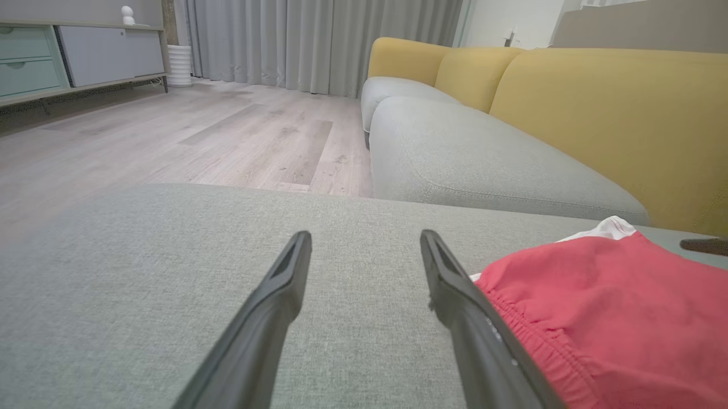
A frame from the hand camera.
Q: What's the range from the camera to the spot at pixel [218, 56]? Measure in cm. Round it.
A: About 317 cm from the camera.
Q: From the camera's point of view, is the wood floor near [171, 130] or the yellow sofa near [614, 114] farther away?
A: The wood floor is further.
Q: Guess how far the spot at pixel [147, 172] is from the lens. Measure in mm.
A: I'd estimate 1102 mm.
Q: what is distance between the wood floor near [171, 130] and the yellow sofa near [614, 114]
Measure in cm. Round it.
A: The distance is about 198 cm.
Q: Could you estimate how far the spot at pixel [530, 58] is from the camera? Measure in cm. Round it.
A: It's 120 cm away.
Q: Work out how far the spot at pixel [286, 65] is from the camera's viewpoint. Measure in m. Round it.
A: 3.25 m, roughly.
